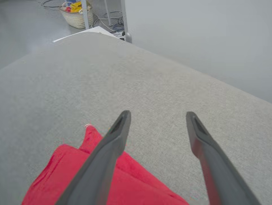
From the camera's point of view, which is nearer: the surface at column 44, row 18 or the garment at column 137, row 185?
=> the garment at column 137, row 185
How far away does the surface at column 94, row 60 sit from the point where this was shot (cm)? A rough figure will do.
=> 42 cm
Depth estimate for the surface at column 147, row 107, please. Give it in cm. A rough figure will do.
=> 30 cm
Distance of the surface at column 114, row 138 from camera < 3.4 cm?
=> no
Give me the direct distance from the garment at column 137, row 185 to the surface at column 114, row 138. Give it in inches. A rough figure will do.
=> 6 in
